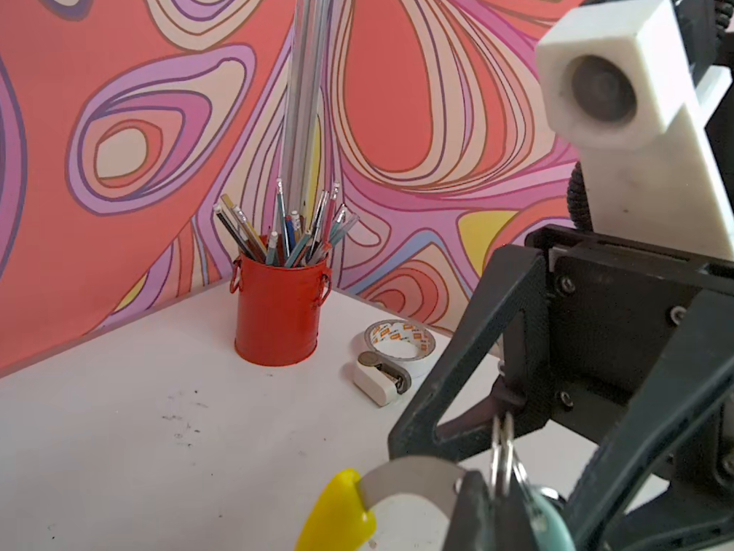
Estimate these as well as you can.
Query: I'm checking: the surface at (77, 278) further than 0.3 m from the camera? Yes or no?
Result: Yes
